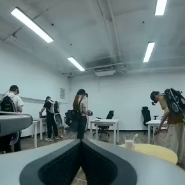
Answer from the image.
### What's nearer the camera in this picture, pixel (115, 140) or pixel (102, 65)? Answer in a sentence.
Pixel (115, 140) is closer.

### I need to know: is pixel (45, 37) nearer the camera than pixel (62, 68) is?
Yes

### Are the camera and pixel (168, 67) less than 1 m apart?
No

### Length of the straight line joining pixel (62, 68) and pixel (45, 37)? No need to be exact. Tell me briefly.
Around 2.5 m, point to point.

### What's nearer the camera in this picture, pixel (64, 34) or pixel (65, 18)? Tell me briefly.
pixel (65, 18)

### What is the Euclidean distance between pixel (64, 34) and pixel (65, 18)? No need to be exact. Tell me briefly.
Approximately 0.6 m.

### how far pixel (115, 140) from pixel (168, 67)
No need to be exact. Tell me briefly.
Straight line: 3.7 m.

